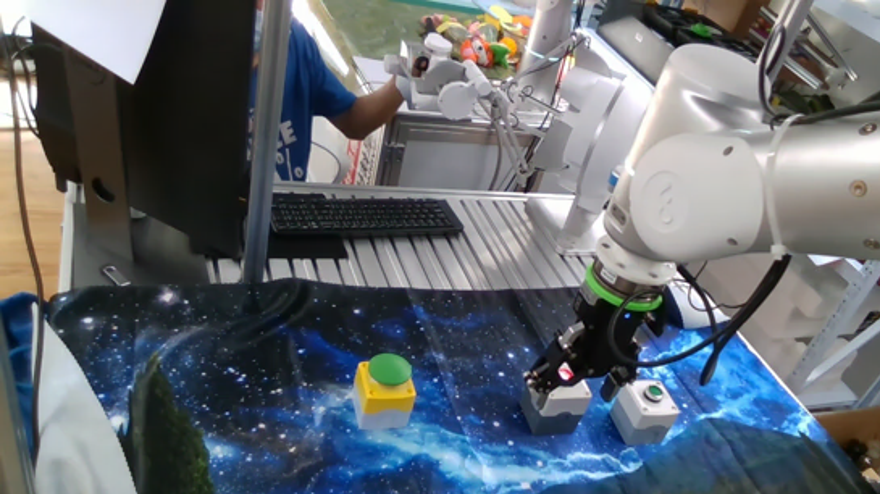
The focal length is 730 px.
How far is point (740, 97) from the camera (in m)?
0.611
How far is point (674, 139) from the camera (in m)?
0.546
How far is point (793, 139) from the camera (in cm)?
48.0
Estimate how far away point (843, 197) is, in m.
0.446
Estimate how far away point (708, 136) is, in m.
0.535
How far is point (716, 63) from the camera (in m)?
0.625
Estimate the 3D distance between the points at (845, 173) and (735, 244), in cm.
9.7
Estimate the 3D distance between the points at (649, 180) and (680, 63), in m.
0.155
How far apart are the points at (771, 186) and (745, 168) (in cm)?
2.4
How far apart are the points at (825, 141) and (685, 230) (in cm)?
11.7
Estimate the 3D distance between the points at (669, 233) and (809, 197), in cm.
11.4
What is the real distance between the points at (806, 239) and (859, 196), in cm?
5.1
